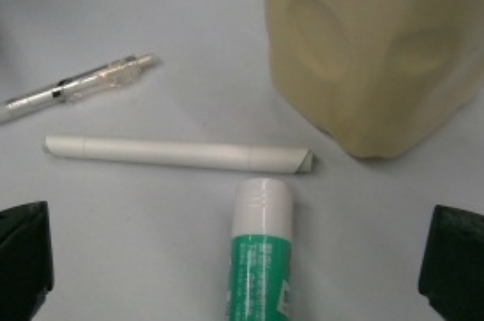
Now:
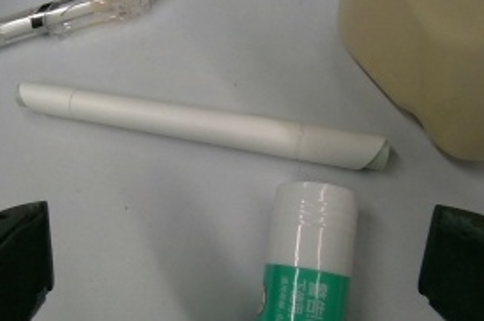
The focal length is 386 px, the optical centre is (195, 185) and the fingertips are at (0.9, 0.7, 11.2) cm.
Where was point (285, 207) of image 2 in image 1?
[240, 197]
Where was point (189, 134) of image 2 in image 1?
[172, 160]
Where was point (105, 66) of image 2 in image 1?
[108, 120]
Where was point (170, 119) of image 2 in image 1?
[157, 150]
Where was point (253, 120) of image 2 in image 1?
[216, 146]
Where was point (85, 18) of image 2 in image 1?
[92, 88]
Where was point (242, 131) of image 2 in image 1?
[209, 153]
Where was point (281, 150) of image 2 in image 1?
[238, 165]
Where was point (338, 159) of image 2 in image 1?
[278, 166]
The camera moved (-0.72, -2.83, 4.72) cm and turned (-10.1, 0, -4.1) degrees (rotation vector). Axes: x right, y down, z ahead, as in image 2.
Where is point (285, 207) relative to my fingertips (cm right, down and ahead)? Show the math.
Match in image 1: (240, 197)
Lens distortion: small
Corrected for the turn = (240, 197) rotated by (10.1, 0, 4.1) degrees = (242, 132)
Disparity in y = 132 - 207 = -75 px
Pixels from centre = 132 - 185 = -53 px
Depth = (focal length × move down - pixels from centre × move ahead) / disparity = (386 × (-2.83) - (-53) × 4.72) / (-75) = (-1092.38 - (-250.16)) / (-75) = -842.22 / (-75) = 11.2 cm
Right of the camera = (x - centre x) × depth / focal length = (285 - 195) × 11.2 / 386 = 2.6 cm
Down from the camera = (y - centre y) × depth / focal length = (207 - 185) × 11.2 / 386 = 0.6 cm
Offset = (right, down, depth) - fingertips = (2.6, 0.6, 11.2) - (0.9, 0.7, 11.2) = (1.7, -0.1, 0.0) cm
Is that point where the fingertips would close? yes
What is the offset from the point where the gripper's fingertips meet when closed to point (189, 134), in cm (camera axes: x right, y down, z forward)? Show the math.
Match in image 1: (172, 160)
Lens distortion: small
Corrected for the turn = (172, 160) rotated by (10.1, 0, 4.1) degrees = (176, 89)
Disparity in y = 89 - 134 = -45 px
Pixels from centre = 89 - 185 = -96 px
Depth = (focal length × move down - pixels from centre × move ahead) / disparity = (386 × (-2.83) - (-96) × 4.72) / (-45) = (-1092.38 - (-453.12)) / (-45) = -639.26 / (-45) = 14.2 cm
Right of the camera = (x - centre x) × depth / focal length = (189 - 195) × 14.2 / 386 = -0.2 cm
Down from the camera = (y - centre y) × depth / focal length = (134 - 185) × 14.2 / 386 = -1.9 cm
Offset = (right, down, depth) - fingertips = (-0.2, -1.9, 14.2) - (0.9, 0.7, 11.2) = (-1.1, -2.6, 3.0) cm
Is that point where the fingertips would close? no
